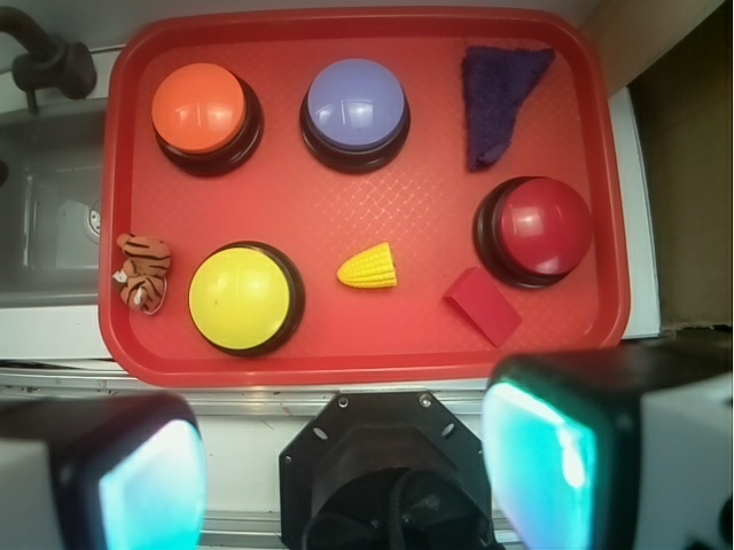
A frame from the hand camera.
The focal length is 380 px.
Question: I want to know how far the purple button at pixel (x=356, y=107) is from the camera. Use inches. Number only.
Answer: 10.5

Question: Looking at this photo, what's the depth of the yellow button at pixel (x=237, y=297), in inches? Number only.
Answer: 10.2

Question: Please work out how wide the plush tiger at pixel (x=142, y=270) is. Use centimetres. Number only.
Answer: 3.4

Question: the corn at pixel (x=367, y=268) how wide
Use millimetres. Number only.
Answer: 29

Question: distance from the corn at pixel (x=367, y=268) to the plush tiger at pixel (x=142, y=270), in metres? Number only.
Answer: 0.160

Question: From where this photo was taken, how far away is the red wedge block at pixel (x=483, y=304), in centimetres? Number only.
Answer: 28.4

